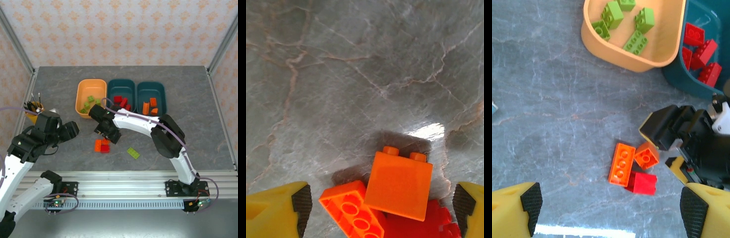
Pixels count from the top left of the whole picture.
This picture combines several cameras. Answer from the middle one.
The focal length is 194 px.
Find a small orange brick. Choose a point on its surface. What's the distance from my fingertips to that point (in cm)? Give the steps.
Where the fingertips would meet: pixel (382, 190), depth ≈ 9.3 cm
Small orange brick: pixel (399, 186), depth ≈ 10.0 cm
Forward = object depth − fingertip depth = 10.0 − 9.3 = 0.7 cm
Right of the fingertips ≈ 0.9 cm
Down from the fingertips ≈ 0.0 cm
Straight-line distance = √(forward² + right² + down²) = √(0.7² + 0.9² + 0.0²) = 1.1 cm
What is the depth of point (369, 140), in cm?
11.9
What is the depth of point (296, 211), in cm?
7.8
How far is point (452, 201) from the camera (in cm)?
9.6
